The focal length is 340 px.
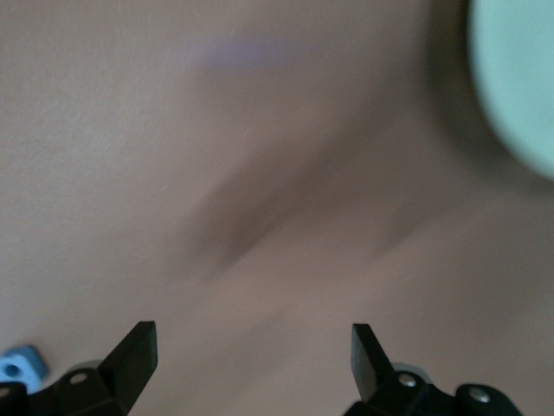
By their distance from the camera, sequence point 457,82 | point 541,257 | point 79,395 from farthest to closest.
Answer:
point 541,257 > point 457,82 > point 79,395

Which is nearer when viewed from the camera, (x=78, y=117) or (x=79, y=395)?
(x=79, y=395)

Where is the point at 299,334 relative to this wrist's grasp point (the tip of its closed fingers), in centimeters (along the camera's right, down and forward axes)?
(2.6, 2.9, 7.4)

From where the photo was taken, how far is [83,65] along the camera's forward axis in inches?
6.49

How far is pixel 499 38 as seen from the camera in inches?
6.80

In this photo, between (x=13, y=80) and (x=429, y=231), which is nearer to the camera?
(x=13, y=80)

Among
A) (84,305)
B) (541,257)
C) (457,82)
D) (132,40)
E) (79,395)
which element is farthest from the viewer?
(541,257)

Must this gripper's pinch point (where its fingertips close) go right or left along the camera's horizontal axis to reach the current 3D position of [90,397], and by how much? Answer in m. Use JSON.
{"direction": "left", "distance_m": 0.044}

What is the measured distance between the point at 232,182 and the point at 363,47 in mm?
101

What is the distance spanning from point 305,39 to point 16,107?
151 millimetres

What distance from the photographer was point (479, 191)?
0.211 metres

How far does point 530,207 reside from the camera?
220 millimetres

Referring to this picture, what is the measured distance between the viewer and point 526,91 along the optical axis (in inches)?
7.27

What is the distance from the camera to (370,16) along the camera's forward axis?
0.556ft

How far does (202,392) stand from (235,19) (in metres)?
0.247

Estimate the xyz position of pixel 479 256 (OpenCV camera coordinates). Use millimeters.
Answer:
(139, 32, 230)

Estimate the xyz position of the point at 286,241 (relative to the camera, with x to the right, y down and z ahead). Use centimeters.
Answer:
(0.5, 2.0, 21.1)

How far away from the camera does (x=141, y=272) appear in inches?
8.19

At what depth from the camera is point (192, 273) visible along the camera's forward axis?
212 mm

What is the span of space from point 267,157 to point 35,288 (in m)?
0.164

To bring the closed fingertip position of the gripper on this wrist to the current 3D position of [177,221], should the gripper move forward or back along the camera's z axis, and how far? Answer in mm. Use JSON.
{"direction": "forward", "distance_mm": 35}

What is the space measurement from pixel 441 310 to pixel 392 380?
163mm

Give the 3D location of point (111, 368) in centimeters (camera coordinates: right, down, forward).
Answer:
(-5.7, 5.4, 11.3)

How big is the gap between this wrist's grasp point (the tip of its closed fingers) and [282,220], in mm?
69

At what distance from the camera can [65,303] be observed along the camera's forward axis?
0.211 meters

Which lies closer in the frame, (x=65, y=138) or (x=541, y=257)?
(x=65, y=138)

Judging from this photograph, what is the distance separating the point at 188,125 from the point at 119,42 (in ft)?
0.164
